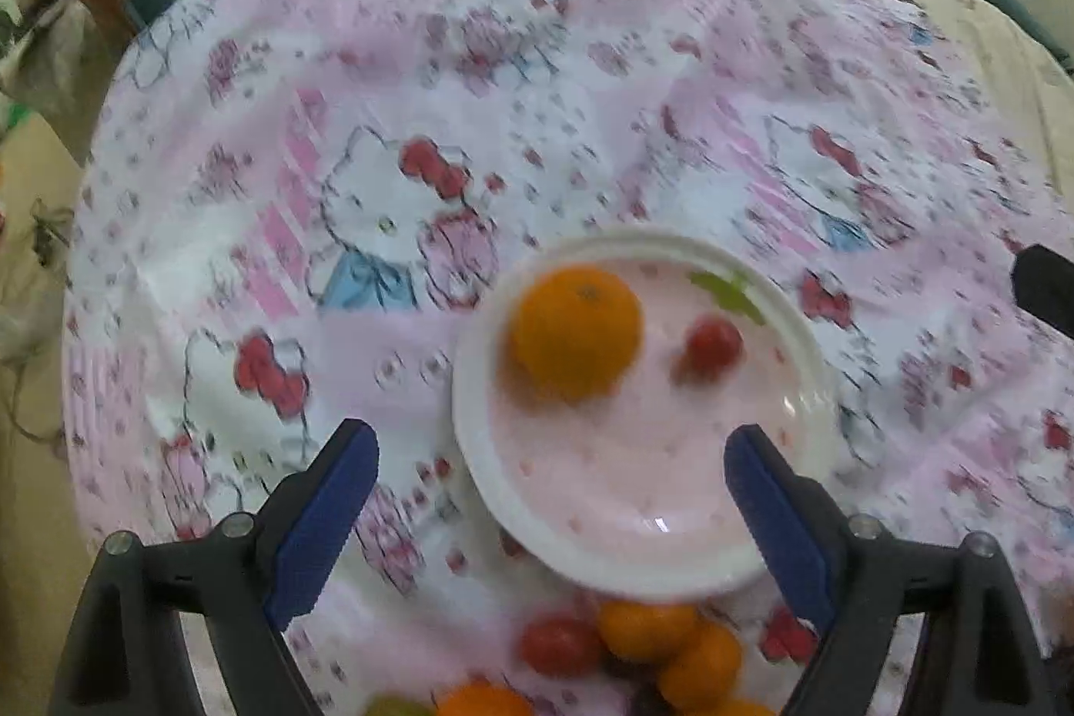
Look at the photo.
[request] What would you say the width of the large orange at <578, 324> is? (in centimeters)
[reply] Best guess: 5.8 centimeters.
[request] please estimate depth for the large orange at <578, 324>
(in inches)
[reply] It's roughly 8.2 inches from the lens.
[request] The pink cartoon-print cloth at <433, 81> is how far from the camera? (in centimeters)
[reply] Roughly 31.6 centimeters.
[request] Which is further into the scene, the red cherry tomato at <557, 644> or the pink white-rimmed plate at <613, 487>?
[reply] The pink white-rimmed plate is further away.
